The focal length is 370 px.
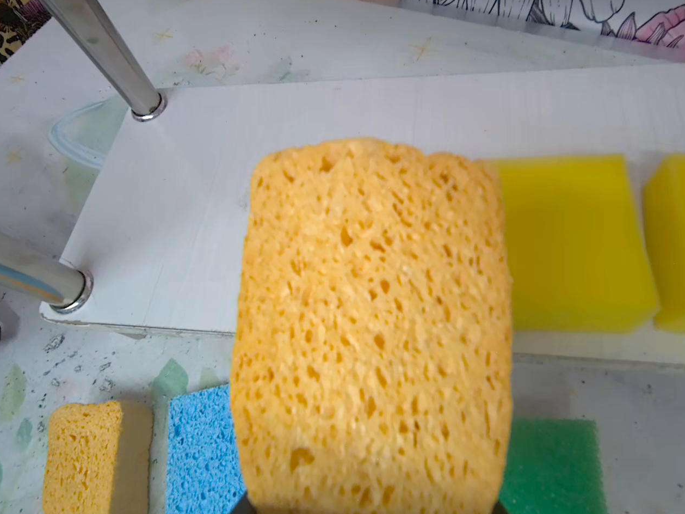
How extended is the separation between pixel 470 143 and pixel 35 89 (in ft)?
1.78

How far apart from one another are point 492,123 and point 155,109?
26.7 centimetres

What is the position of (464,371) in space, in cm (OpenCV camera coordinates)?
(2.5, 2.2, 7.2)

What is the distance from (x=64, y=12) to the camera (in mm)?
263

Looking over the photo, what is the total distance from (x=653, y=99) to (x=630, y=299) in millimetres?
158

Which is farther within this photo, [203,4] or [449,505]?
[203,4]

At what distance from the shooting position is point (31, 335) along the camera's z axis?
0.33 m

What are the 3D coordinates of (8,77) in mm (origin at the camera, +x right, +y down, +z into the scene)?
(-424, -212, 528)

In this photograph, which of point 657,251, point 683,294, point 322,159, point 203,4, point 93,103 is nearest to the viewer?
point 322,159

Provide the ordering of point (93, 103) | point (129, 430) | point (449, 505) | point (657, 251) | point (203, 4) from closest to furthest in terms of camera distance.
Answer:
point (449, 505) < point (657, 251) < point (129, 430) < point (93, 103) < point (203, 4)

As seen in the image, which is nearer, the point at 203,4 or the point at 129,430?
the point at 129,430

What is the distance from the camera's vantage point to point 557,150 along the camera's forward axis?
0.23 metres

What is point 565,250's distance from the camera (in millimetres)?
172

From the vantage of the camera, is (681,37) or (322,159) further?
(681,37)

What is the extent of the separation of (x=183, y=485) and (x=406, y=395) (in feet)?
0.77

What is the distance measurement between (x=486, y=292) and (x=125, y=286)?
248 mm

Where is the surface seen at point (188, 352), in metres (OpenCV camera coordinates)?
(-0.121, 0.072, 0.295)

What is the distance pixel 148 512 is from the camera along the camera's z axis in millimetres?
246

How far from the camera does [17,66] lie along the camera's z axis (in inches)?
21.17

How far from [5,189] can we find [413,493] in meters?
0.53

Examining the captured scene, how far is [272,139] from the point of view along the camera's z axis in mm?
288

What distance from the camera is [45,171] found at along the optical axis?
1.410 ft

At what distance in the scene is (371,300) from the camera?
75mm
